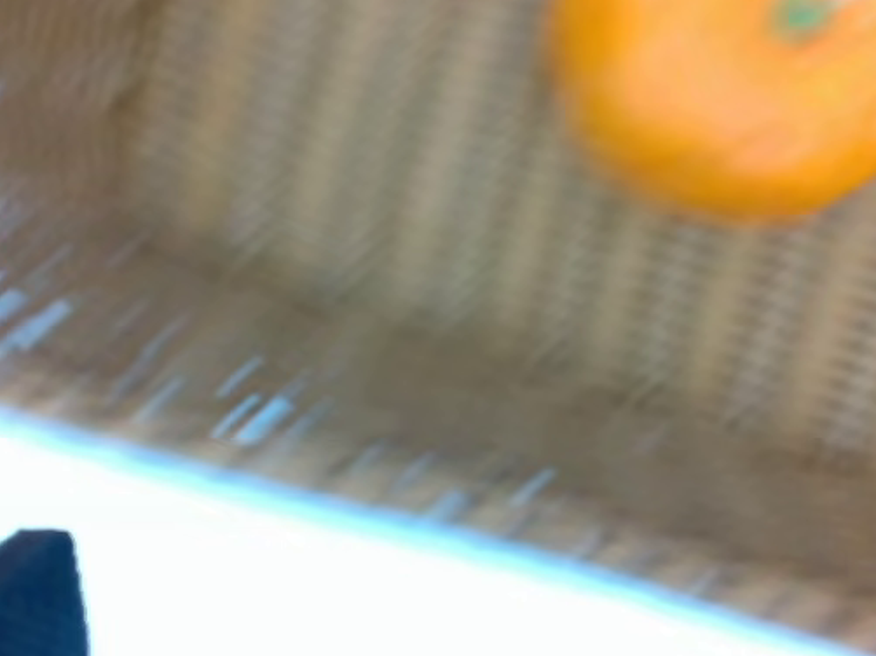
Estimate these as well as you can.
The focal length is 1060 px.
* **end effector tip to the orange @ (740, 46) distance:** 12.8 centimeters
